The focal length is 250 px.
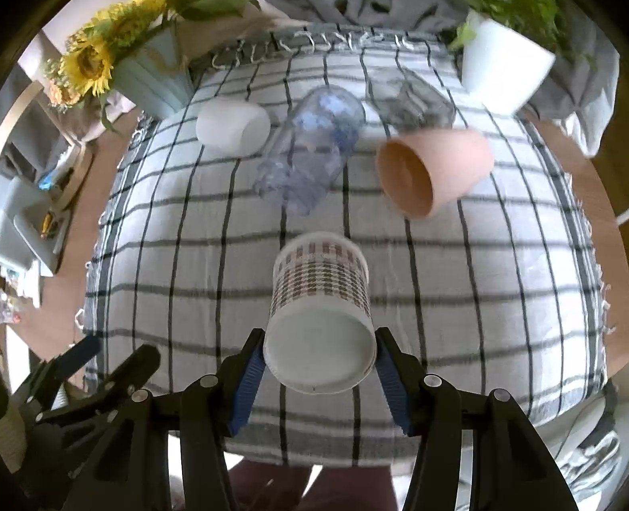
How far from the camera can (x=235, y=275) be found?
0.22m

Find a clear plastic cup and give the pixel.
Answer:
(312, 151)

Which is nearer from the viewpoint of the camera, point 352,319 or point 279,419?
point 352,319

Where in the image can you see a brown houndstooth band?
(321, 278)

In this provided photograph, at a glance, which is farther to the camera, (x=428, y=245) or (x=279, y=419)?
(x=428, y=245)

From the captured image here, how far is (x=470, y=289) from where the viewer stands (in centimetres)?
18.9

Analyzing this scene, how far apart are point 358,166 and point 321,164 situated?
0.239 feet

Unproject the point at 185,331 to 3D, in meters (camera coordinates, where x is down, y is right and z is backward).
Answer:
(0.072, -0.126, -0.209)

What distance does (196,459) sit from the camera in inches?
1.56

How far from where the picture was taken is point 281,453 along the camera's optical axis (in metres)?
0.16

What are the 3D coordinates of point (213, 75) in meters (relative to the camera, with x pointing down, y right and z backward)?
(-0.360, -0.200, -0.363)

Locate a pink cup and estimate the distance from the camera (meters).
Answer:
(432, 171), 0.155 meters

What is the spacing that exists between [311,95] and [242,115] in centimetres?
7.5

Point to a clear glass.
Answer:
(420, 103)

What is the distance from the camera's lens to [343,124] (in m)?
0.19

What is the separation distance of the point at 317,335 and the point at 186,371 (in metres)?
0.18

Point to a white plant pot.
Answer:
[504,71]

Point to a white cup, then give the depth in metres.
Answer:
[232, 123], 0.219 metres

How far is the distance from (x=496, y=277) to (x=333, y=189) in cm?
18.2

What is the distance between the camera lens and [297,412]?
0.573ft

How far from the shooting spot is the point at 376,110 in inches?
10.63

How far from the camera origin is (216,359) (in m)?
0.20

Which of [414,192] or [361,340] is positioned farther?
[414,192]
